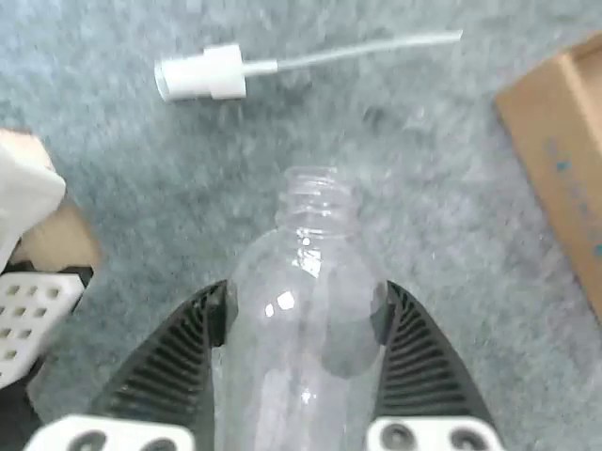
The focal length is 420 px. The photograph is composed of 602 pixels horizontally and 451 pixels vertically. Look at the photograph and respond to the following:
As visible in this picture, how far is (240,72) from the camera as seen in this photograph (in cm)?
22.8

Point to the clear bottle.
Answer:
[306, 311]

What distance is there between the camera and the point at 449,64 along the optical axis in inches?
9.82

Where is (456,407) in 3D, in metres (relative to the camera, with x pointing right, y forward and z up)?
(0.029, 0.084, -0.036)

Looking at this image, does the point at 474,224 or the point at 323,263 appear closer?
the point at 323,263

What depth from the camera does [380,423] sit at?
7.8 centimetres

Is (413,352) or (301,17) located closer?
(413,352)

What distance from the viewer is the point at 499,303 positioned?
0.24 meters

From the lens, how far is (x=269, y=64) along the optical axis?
9.58 inches

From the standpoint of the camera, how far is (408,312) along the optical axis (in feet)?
0.39

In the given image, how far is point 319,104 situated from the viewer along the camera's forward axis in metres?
0.24

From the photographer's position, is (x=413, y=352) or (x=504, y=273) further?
(x=504, y=273)

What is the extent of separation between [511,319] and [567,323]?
1.36 inches

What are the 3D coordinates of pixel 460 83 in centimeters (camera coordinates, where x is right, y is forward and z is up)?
(8.9, 25.1, 8.4)

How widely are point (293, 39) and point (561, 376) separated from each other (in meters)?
0.25

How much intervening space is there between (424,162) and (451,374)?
169mm

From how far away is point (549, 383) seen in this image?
23.9 cm

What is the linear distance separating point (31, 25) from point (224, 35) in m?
0.11
